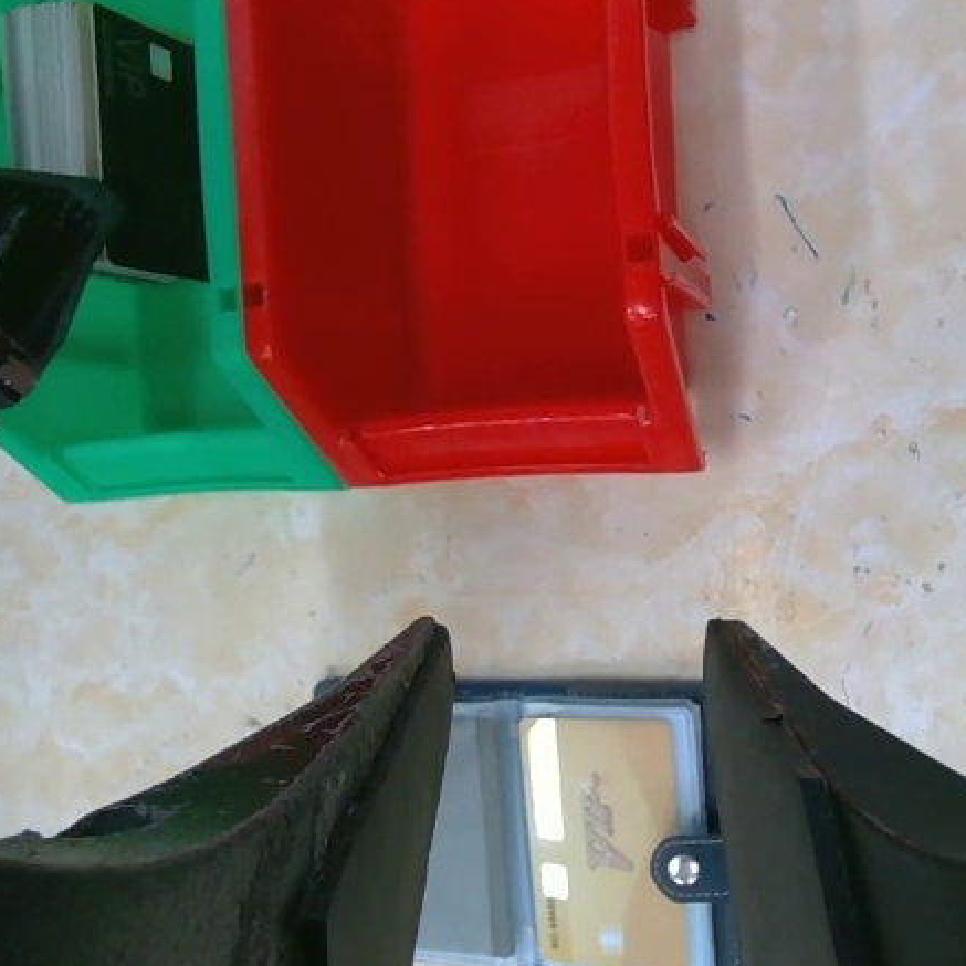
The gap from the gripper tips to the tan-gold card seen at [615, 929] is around 0.210 m.
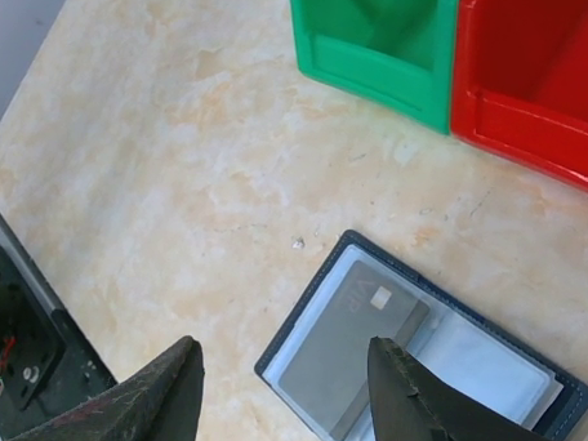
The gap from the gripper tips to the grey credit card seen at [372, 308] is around 0.154 m.
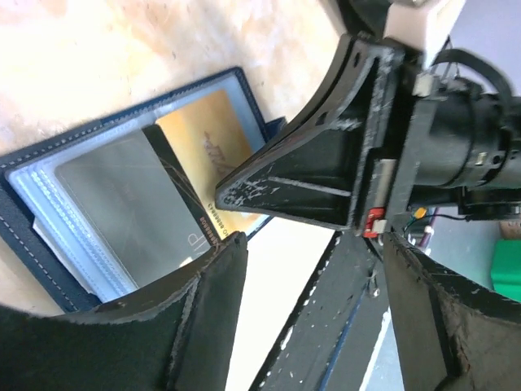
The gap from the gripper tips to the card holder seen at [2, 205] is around 0.125 m.
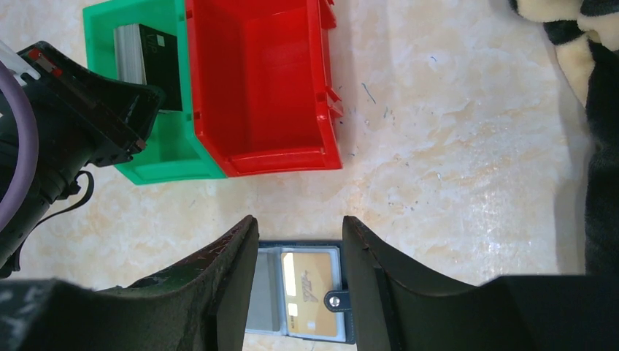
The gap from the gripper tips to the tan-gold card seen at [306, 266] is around 0.189 m.
